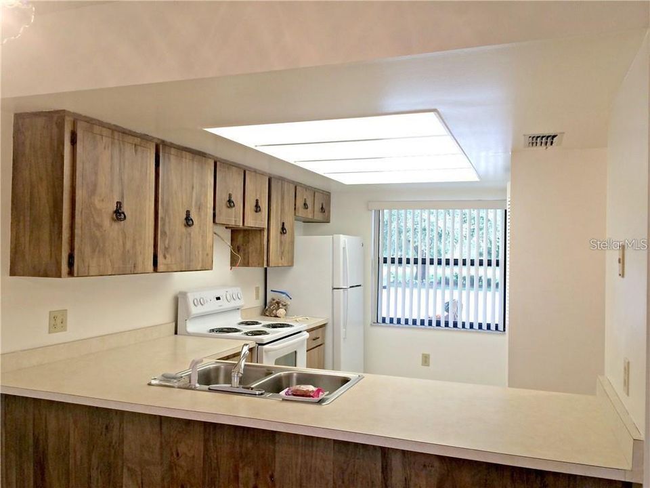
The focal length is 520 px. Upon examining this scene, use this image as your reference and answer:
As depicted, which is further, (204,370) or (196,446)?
(204,370)

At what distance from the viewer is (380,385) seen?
87.7 inches

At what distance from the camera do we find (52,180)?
87.2 inches

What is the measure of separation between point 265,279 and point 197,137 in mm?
2180

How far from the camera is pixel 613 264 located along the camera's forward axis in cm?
181

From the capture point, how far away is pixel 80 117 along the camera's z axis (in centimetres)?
226

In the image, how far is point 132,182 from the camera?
2.59m

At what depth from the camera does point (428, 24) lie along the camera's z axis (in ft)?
4.80

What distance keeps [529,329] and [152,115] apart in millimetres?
2121

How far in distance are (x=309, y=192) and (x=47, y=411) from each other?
307 cm

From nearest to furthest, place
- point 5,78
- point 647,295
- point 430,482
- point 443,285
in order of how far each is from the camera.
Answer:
point 647,295 < point 430,482 < point 5,78 < point 443,285

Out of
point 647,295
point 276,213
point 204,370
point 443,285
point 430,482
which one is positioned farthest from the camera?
point 443,285

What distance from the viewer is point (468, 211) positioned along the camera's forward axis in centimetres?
486

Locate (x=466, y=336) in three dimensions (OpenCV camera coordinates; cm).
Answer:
(133, 87, 486)

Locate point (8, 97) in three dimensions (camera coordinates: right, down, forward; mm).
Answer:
(-1243, -573, 2027)

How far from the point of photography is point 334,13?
156 cm

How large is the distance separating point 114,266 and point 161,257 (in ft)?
1.18

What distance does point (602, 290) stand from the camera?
259 centimetres

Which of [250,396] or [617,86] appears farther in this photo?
[250,396]

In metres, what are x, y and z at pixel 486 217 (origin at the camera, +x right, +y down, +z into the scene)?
(1.51, -0.24, 4.81)

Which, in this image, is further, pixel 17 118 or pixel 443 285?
pixel 443 285

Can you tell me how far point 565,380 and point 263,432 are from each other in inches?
64.9

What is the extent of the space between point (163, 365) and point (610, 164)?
2152mm
